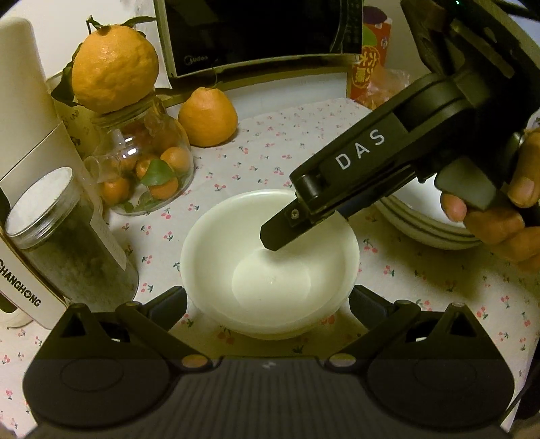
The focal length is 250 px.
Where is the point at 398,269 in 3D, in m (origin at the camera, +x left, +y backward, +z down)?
(-0.120, -0.204, 0.037)

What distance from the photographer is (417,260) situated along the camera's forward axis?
8.19 inches

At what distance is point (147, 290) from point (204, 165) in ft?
0.645

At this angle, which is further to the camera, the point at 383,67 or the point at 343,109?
the point at 383,67

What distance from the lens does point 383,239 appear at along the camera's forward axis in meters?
0.230

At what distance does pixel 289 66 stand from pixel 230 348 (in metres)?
0.544

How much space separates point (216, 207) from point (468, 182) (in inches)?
6.64

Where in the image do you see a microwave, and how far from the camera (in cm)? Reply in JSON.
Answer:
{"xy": [260, 30], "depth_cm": 33.2}

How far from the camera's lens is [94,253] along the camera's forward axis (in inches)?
6.01

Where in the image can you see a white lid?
[40,201]

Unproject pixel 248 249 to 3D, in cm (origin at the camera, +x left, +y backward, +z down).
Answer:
(1.5, -19.9, 1.6)

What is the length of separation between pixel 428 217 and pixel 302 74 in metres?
0.456

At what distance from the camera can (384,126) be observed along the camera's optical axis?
7.5cm

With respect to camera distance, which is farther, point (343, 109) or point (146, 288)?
point (343, 109)

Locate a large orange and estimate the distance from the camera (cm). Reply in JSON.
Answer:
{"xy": [114, 74], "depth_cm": 16.1}

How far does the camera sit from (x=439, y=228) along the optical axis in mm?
180

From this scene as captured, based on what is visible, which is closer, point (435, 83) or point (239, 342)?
point (435, 83)

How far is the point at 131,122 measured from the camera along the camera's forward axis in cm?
22.3

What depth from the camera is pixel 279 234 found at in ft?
0.477

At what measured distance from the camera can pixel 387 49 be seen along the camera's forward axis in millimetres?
652

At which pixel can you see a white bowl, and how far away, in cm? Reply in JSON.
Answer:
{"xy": [270, 263], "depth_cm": 19.5}
